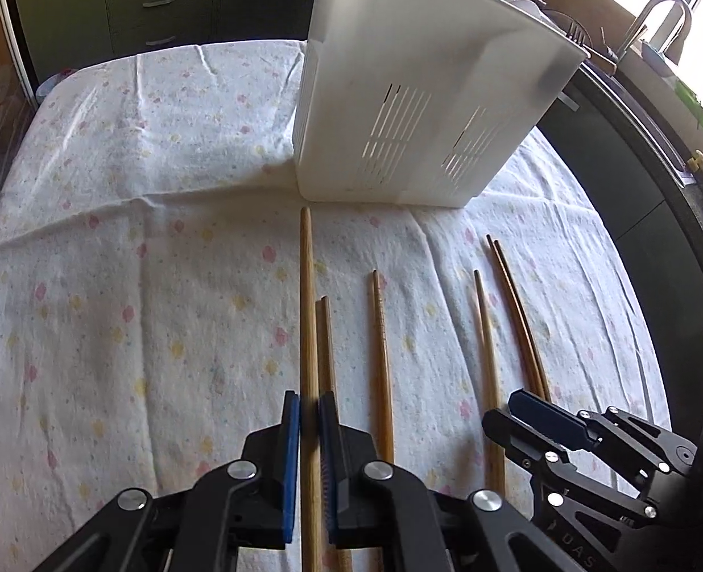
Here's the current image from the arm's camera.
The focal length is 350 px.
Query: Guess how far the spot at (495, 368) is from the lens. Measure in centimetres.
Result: Around 20.2 cm.
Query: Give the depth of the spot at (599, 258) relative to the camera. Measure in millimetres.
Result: It's 308 mm away.
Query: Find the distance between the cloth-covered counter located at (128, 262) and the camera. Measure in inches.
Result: About 6.7 in.
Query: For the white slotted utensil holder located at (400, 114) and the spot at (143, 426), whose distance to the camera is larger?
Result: The white slotted utensil holder located at (400, 114) is the farther one.
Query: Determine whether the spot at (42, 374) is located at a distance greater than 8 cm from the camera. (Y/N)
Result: Y
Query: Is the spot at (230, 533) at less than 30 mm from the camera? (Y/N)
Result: N
